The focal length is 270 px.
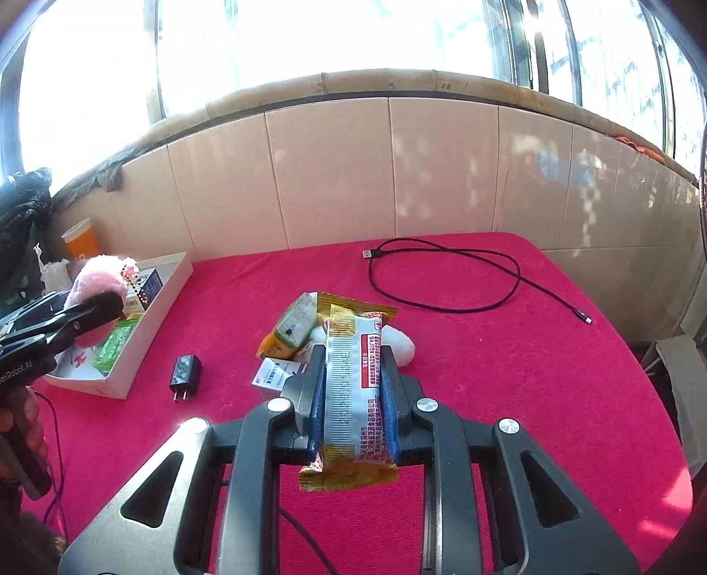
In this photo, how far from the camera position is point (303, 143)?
389 millimetres

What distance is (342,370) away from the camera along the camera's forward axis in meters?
0.100

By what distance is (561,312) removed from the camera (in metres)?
0.267

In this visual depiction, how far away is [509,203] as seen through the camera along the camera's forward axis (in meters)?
0.443

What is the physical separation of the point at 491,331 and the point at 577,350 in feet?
0.364

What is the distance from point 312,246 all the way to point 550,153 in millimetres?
513

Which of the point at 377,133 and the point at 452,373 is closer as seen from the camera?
the point at 452,373

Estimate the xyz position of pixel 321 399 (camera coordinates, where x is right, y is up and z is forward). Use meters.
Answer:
(-0.010, -0.037, 0.087)

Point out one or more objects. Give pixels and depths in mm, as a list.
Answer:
- red bench cover (508, 376): 219 mm
- white box (153, 318): 320 mm

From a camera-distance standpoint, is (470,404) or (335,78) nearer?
(470,404)

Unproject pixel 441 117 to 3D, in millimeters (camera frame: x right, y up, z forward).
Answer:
(149, 280, 364)

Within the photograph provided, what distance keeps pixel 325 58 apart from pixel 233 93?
0.261m

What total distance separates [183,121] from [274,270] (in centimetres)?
34.6

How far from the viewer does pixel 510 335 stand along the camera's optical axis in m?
0.260

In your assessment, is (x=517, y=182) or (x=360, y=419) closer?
(x=360, y=419)

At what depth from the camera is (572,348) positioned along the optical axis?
0.729ft

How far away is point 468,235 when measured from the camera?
0.462 m

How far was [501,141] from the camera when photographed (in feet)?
1.240
